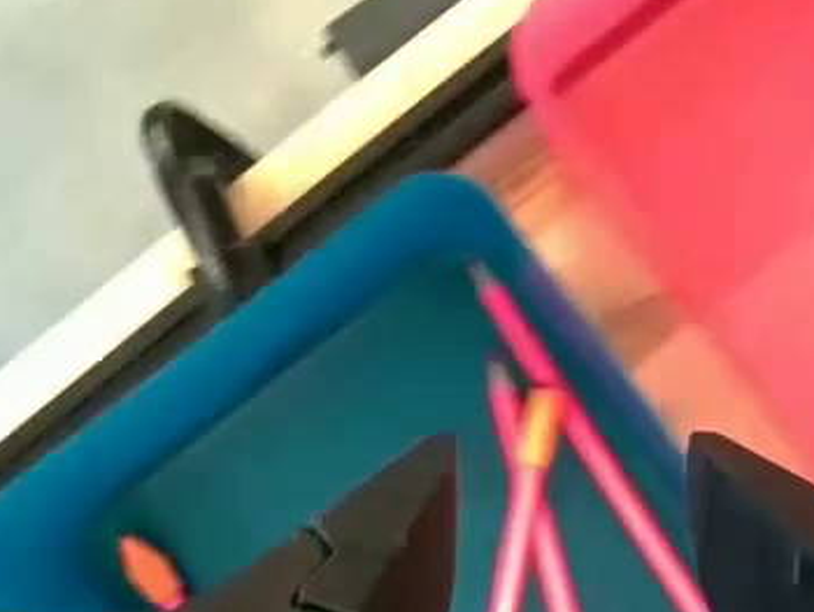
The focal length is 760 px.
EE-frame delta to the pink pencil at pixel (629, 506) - right: 2.7 centimetres / down: 8.4 centimetres / forward: 12.4 centimetres
